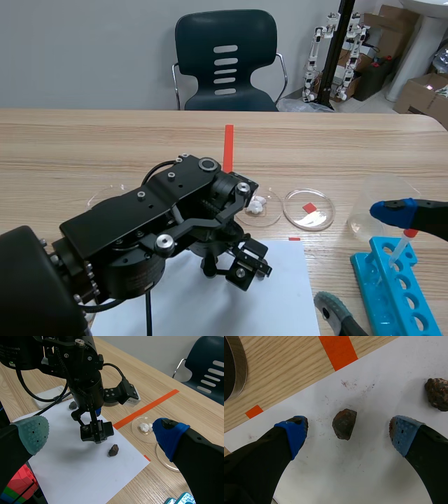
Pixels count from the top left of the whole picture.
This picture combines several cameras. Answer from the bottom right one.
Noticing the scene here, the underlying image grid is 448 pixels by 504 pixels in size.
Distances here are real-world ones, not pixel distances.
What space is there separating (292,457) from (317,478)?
0.079m

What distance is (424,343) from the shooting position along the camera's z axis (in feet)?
0.313

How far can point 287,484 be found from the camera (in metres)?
0.180

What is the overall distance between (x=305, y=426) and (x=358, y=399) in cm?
5.0

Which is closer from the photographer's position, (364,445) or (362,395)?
(362,395)

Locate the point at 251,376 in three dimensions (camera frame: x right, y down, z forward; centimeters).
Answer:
(-7.6, -4.1, 12.1)

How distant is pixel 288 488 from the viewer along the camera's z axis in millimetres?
183

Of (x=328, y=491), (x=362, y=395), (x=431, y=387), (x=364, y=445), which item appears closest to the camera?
(x=431, y=387)

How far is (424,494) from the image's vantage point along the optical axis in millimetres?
159

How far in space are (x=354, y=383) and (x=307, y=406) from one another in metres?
0.047

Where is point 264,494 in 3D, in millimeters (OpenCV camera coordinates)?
(-41, 40, 76)

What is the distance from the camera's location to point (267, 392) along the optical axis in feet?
0.414

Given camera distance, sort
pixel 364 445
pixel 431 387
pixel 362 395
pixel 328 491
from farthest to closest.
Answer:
pixel 328 491 → pixel 364 445 → pixel 362 395 → pixel 431 387

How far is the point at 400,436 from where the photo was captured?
4.13 inches

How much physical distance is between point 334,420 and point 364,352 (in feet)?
0.190

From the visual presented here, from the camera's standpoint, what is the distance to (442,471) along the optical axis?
0.239 ft

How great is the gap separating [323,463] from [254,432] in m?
0.082

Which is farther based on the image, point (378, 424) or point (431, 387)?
point (378, 424)

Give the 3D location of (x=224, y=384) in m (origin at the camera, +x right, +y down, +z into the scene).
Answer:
(-0.094, -0.032, 0.114)

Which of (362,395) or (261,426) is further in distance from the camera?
(261,426)

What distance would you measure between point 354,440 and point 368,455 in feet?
0.076

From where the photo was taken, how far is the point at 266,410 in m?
0.135

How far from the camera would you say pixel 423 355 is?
9.8cm
